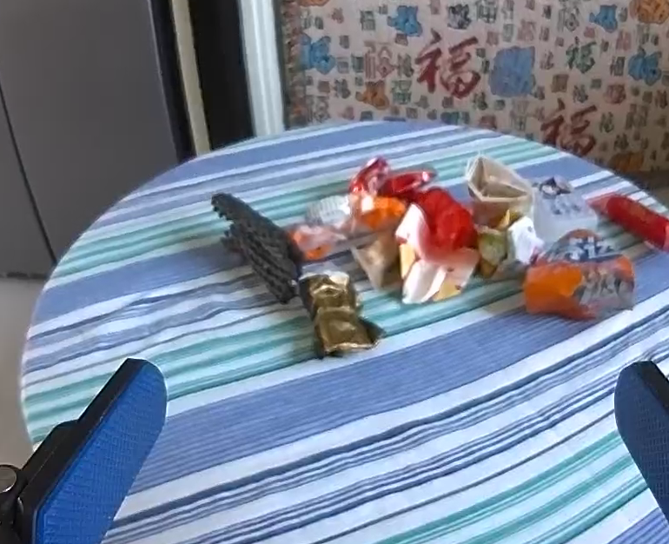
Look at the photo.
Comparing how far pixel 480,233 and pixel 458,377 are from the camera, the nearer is pixel 458,377.
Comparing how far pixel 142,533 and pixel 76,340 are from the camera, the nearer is pixel 142,533.
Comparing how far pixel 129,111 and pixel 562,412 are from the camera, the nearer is pixel 562,412.
